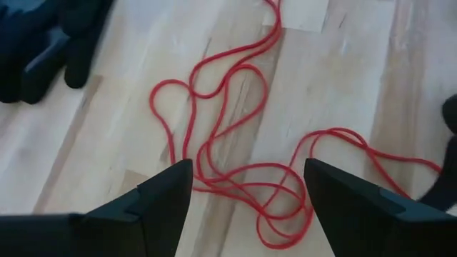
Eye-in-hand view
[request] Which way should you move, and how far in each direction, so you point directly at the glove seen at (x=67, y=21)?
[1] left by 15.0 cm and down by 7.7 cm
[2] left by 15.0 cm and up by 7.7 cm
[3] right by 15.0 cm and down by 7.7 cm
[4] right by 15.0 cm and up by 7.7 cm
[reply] [2] left by 15.0 cm and up by 7.7 cm
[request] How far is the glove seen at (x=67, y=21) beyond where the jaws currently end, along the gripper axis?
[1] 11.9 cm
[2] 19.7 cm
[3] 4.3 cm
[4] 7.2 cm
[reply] [1] 11.9 cm
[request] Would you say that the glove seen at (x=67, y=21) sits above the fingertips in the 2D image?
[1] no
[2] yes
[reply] [2] yes
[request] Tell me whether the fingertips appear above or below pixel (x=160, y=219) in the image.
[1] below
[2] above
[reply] [2] above
